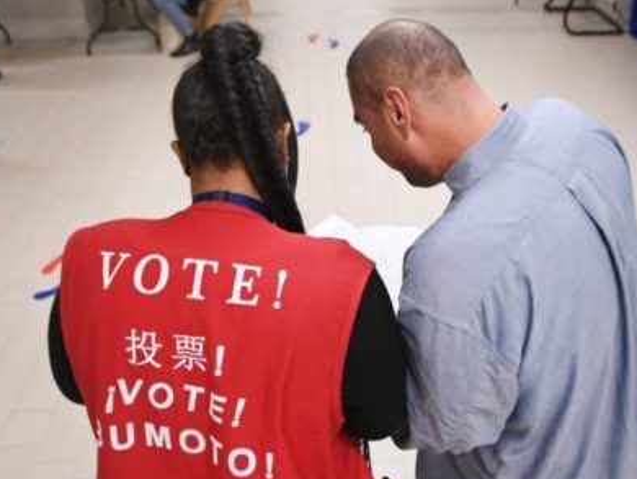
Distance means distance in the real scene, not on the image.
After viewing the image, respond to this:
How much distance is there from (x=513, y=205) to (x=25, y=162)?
385cm

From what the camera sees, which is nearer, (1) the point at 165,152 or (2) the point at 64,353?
(2) the point at 64,353

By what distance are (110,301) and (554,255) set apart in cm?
62

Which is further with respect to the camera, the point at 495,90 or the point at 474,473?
the point at 495,90

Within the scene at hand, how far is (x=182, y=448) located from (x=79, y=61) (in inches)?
212

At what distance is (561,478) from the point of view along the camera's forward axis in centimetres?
124

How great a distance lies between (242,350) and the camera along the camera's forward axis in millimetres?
931

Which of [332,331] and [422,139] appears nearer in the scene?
[332,331]

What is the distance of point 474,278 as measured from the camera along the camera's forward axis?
3.28 ft

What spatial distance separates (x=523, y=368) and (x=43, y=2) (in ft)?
19.9

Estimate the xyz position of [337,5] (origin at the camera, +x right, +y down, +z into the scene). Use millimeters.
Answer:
(180, -2226, 6946)

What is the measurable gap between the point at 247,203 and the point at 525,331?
433mm

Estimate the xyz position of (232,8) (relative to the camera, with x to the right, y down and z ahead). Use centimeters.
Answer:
(-82, -221, 700)

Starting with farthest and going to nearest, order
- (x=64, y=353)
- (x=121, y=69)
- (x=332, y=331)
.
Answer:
(x=121, y=69) → (x=64, y=353) → (x=332, y=331)

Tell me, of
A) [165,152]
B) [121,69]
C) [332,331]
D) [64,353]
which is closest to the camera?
[332,331]

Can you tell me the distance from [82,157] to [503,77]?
296 centimetres

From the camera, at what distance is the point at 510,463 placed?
1.21m

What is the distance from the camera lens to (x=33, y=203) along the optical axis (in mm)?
3870

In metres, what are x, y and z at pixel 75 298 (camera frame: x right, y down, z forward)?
(-0.33, 0.08, 1.01)

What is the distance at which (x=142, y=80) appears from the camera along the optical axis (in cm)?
546

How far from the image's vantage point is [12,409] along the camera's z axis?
2629 millimetres

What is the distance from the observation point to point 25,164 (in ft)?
14.0

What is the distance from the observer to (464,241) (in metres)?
1.01
